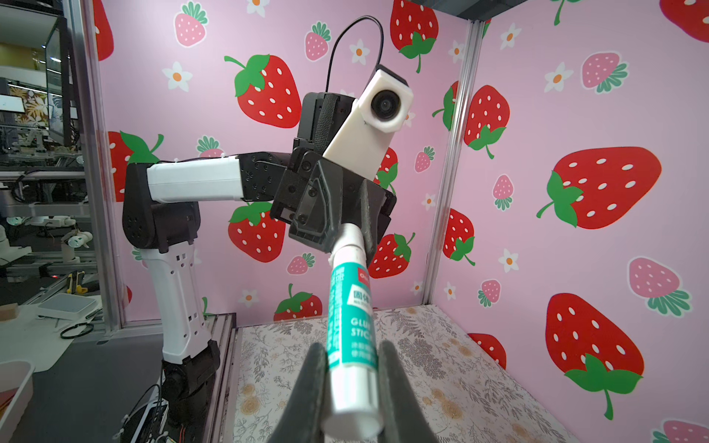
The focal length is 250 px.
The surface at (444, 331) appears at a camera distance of 82 centimeters.
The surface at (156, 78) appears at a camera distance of 59 centimeters.
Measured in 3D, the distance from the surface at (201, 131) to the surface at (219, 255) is 32 centimeters.
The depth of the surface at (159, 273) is 40 centimeters.
